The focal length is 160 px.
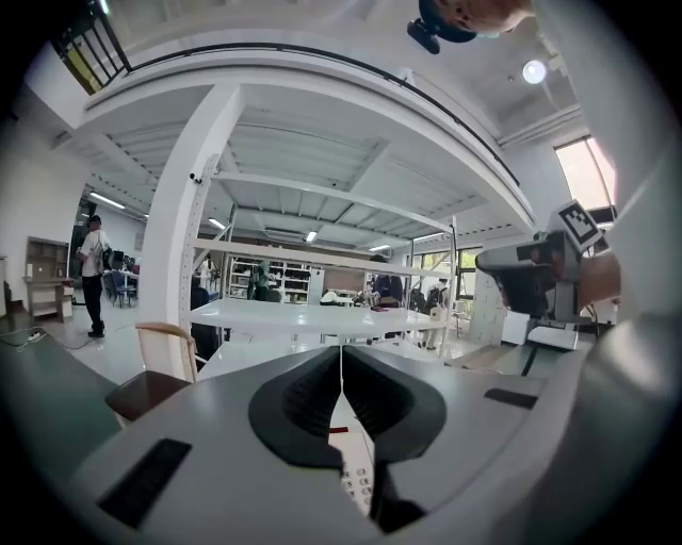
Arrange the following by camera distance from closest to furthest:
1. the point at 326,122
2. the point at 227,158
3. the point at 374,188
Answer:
the point at 326,122, the point at 227,158, the point at 374,188

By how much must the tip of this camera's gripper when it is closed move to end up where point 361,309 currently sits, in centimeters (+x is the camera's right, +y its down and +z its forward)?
(20.9, 33.8, 147.4)

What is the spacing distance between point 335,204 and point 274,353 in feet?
4.19

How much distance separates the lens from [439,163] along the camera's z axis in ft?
4.45

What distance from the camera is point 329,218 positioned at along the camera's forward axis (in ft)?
4.78

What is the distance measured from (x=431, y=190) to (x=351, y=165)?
1.37 m

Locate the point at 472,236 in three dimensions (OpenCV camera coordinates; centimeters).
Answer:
(372.0, -94.8, 372.6)

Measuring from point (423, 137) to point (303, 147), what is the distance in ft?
4.51

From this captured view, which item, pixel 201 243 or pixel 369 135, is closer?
pixel 201 243

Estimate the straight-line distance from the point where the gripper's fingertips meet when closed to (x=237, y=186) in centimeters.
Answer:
116.5

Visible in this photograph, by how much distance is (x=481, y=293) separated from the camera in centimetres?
323.9

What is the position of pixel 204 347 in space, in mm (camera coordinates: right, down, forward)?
(-1279, 727, 1157)

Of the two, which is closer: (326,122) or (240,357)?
(240,357)

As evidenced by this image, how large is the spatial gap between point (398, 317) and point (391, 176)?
197.3 centimetres

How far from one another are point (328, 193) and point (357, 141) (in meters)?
1.19

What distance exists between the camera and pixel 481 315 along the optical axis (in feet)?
10.43

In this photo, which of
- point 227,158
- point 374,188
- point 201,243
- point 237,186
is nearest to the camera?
point 201,243

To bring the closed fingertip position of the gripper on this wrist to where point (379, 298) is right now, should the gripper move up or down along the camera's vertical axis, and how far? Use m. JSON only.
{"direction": "down", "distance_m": 0.282}

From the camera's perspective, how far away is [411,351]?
4.633 feet

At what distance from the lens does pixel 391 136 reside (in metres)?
1.16

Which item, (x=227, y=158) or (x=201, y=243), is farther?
(x=227, y=158)

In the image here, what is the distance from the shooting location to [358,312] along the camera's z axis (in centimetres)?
144.6

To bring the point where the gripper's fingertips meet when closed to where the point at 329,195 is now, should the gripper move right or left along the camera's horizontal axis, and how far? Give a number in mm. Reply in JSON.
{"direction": "left", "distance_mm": 72}

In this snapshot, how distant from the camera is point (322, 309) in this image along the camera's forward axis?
4.625 ft

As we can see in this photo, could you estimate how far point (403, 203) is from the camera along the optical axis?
2.91 m

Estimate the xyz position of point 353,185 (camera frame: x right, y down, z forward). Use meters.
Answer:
(0.194, -1.265, 2.227)

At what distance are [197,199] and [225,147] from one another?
1.55 metres
